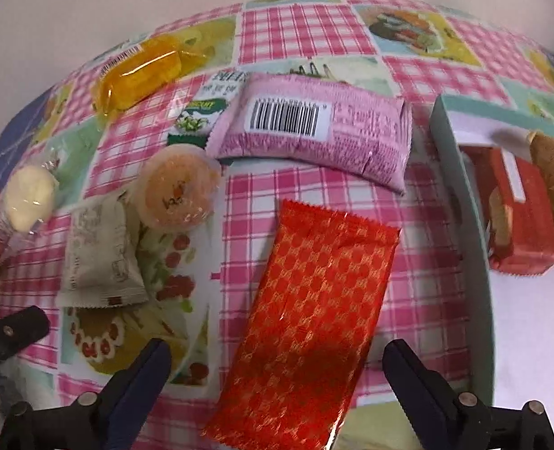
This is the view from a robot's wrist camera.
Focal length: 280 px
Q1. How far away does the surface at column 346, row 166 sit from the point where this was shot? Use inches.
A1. approximately 5.5 in

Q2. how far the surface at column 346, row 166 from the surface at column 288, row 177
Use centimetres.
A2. approximately 3.4 cm

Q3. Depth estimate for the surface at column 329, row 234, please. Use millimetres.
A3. approximately 127 mm

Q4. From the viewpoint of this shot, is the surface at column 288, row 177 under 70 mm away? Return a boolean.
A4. false

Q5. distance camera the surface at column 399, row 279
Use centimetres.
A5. approximately 12.2 cm

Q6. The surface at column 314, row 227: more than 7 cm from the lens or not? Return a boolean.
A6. true

